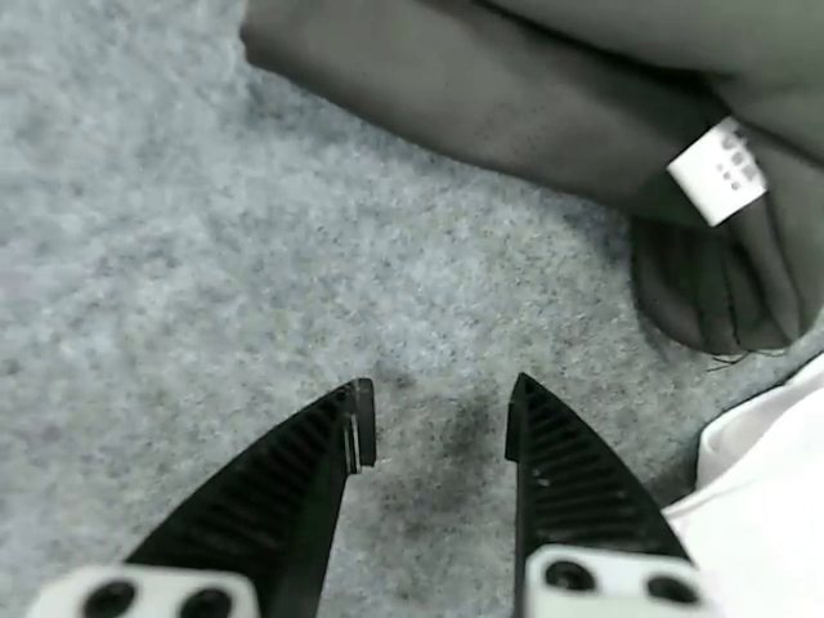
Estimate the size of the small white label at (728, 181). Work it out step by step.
True size ≈ 1.4 cm
Endpoints: (697, 140), (746, 205)
Apparent size = √((746 - 697)² + (205 - 140)²) = 81 px
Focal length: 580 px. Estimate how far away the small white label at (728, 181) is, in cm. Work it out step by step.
Depth = focal length × true size / apparent size = 580 × 1.4 / 81 = 10.0 cm
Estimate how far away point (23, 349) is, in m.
0.116
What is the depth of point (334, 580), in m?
0.142
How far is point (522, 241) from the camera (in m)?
0.128
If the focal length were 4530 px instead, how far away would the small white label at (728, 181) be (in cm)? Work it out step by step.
Depth = focal length × true size / apparent size = 4530 × 1.4 / 81 = 78.3 cm
